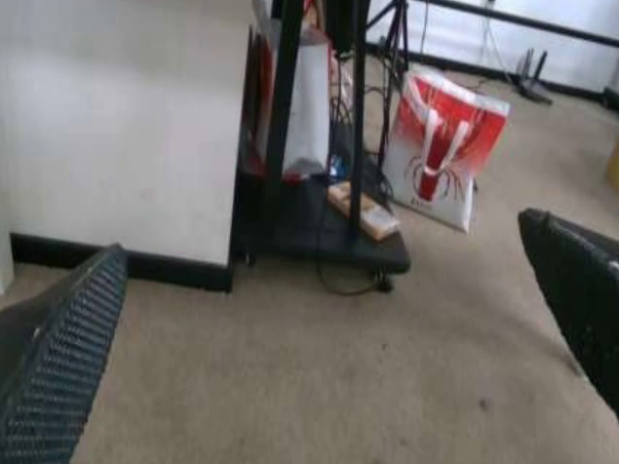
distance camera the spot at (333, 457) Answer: The camera is 76.7 cm from the spot at (333, 457).
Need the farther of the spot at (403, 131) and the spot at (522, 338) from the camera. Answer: The spot at (403, 131), it's more distant.
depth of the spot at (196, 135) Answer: Maybe 85.8 cm.
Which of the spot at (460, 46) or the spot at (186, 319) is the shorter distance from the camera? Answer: The spot at (186, 319), by the look of it.
